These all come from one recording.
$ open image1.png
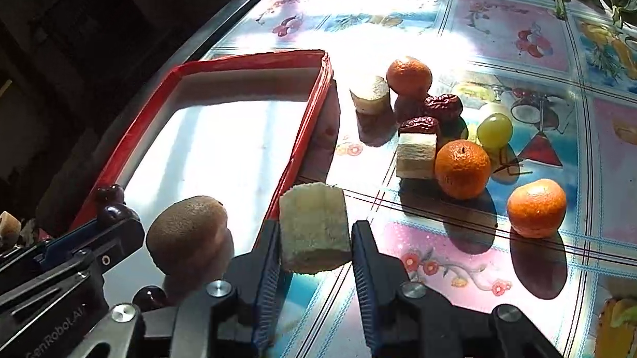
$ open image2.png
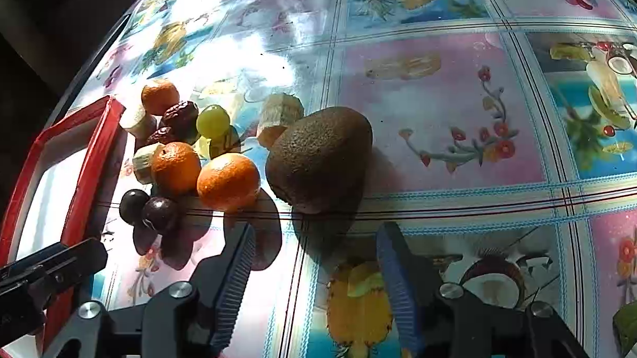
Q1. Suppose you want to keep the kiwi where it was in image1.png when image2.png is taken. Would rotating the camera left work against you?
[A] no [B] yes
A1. [B]

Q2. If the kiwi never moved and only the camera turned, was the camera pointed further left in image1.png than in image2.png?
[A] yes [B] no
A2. [B]

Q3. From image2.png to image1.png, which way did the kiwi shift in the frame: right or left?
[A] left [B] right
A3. [A]

